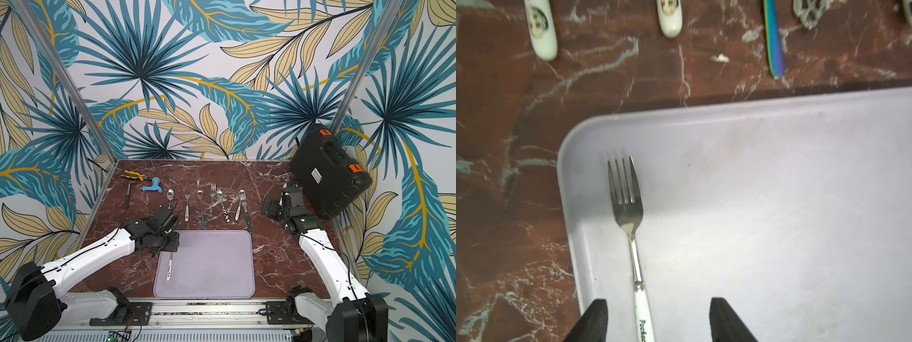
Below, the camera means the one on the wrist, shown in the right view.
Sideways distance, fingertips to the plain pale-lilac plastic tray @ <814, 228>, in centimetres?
13.6 to the right
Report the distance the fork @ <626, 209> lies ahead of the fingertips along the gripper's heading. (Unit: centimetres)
7.8
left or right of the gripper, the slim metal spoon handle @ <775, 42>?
right
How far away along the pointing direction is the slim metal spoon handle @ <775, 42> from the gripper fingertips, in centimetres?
12.7
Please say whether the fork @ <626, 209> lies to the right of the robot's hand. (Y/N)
N
